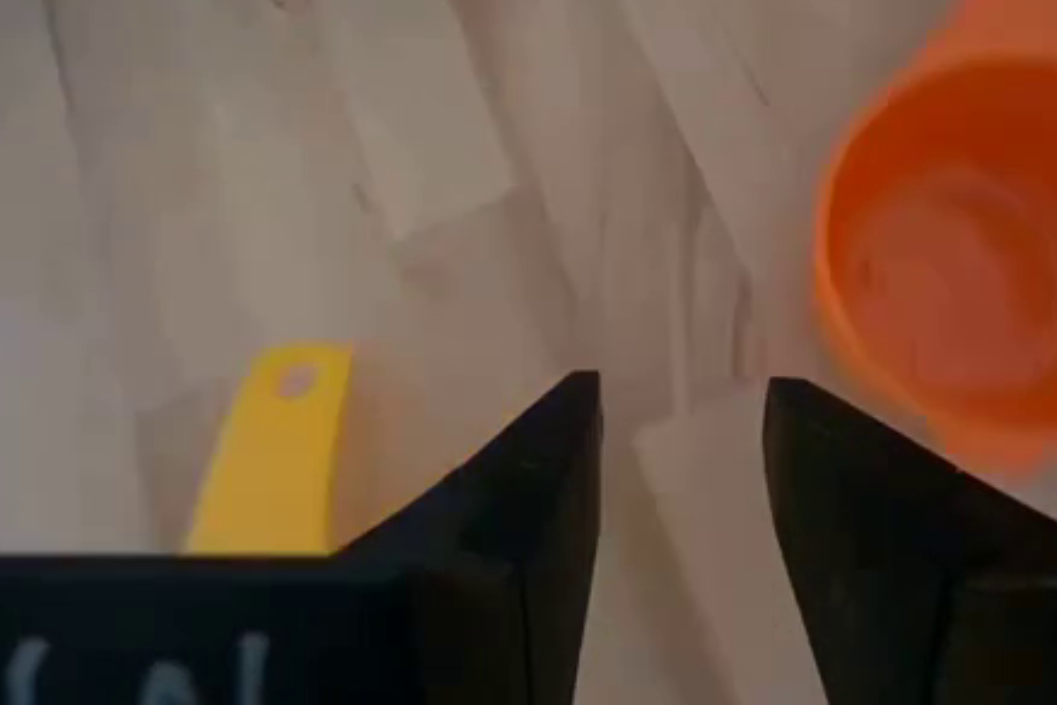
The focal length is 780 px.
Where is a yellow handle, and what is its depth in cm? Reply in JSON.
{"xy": [266, 488], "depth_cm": 19.4}
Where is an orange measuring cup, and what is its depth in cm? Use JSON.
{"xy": [1038, 269], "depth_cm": 21.0}
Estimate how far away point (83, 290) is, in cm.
24.5
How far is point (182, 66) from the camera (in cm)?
25.9
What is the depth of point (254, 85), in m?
0.254
